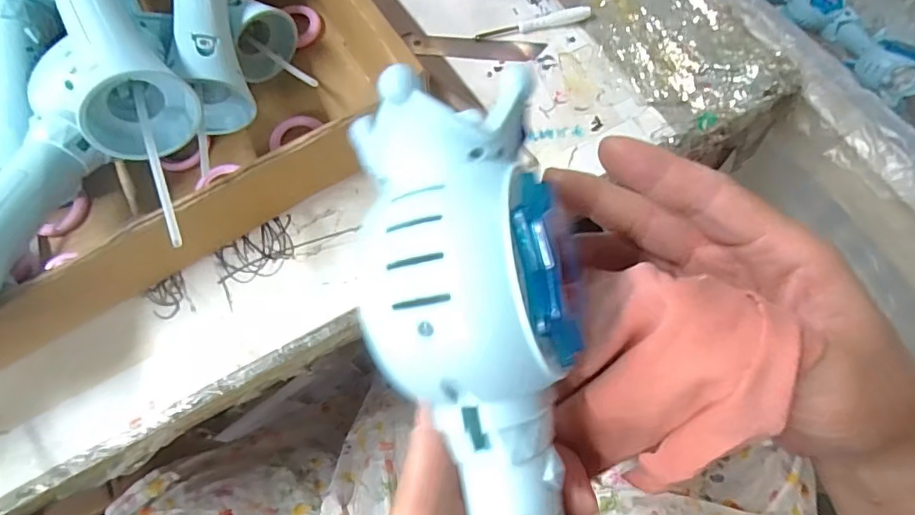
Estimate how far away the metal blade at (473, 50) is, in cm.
37.1
